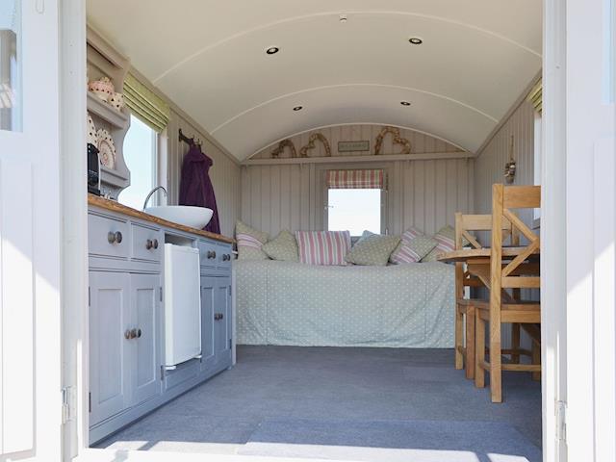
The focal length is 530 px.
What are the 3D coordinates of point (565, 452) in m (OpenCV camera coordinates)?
(0.68, 0.59, 1.39)

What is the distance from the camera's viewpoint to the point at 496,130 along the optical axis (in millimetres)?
4828

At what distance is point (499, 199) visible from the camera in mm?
2629

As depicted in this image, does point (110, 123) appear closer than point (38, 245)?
No

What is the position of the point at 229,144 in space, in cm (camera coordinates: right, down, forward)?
(-83, -91, 557)

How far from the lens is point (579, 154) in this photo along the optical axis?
133cm

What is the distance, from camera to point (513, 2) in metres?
2.99

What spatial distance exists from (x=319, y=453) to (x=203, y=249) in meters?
1.55

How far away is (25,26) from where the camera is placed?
1500 millimetres

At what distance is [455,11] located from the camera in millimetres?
3270

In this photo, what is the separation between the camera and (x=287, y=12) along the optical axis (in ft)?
11.2

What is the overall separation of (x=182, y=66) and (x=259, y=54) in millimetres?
592

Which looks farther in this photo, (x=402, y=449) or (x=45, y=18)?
(x=402, y=449)

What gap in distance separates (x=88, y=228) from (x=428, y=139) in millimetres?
4891

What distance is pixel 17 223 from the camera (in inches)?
57.7

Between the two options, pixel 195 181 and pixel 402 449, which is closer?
pixel 402 449

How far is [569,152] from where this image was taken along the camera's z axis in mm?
1357

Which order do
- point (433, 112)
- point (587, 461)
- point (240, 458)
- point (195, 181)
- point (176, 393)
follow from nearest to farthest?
point (587, 461), point (240, 458), point (176, 393), point (195, 181), point (433, 112)

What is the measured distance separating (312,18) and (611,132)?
2.64 m

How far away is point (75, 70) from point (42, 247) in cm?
56

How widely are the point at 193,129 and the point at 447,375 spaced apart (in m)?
2.90

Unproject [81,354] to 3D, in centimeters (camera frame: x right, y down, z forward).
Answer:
(-70, 38, 162)

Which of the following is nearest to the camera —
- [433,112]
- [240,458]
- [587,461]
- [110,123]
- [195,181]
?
[587,461]
